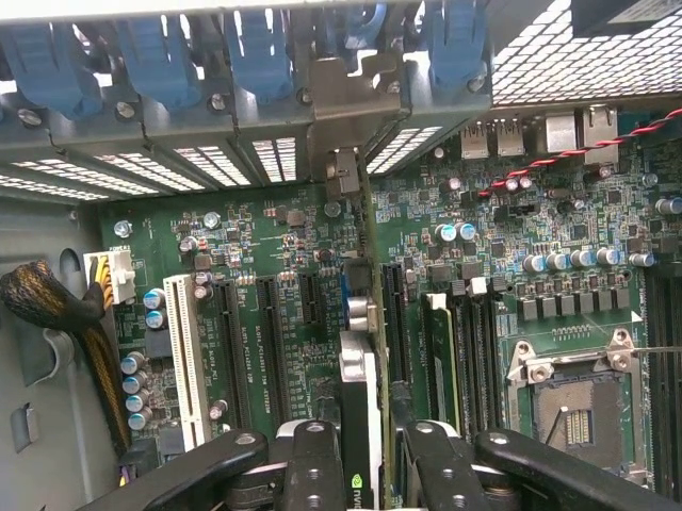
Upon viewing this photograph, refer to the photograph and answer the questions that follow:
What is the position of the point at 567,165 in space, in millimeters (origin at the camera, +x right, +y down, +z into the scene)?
(110, -46, 201)

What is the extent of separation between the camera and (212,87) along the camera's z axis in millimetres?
94

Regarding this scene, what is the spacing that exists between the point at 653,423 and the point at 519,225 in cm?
13.7

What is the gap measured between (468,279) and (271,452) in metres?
0.14

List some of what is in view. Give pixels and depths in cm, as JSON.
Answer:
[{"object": "mobo", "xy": [268, 240], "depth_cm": 20.7}]

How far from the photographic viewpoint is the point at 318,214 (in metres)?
0.21

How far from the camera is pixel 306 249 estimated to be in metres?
0.21

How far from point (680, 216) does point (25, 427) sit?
319 mm

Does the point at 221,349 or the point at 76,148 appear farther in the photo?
the point at 221,349

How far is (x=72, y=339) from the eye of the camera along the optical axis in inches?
7.02

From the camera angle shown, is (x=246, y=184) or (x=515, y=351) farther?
(x=515, y=351)

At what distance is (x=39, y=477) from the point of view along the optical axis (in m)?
0.15

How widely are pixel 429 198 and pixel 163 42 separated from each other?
156mm

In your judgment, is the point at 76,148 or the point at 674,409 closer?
the point at 76,148

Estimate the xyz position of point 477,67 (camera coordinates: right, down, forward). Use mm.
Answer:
(31, -43, 93)

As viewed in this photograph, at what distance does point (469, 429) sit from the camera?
0.22m

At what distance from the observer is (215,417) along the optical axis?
0.20 metres

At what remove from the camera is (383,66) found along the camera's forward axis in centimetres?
9.8
